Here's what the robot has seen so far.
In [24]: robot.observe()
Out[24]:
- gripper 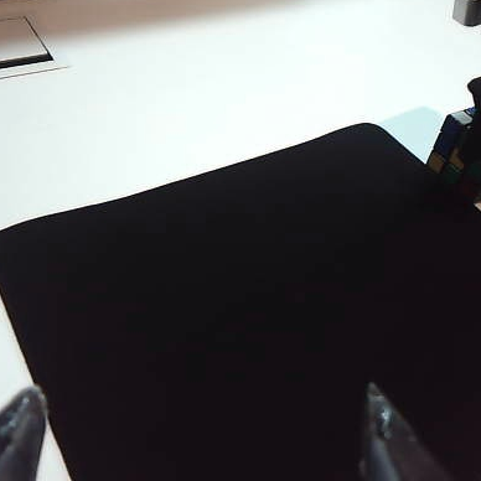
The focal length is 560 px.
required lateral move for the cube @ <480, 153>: right
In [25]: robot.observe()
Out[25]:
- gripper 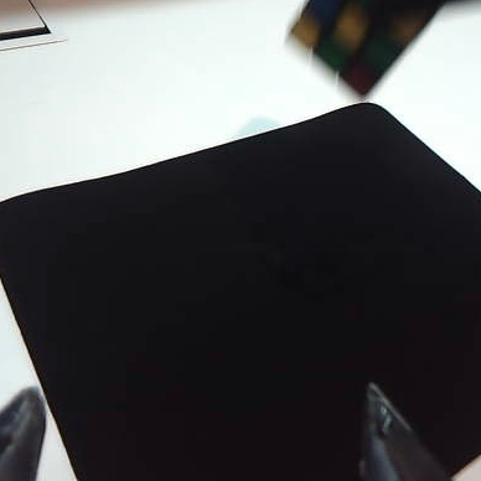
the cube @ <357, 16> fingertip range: 9.4 inches
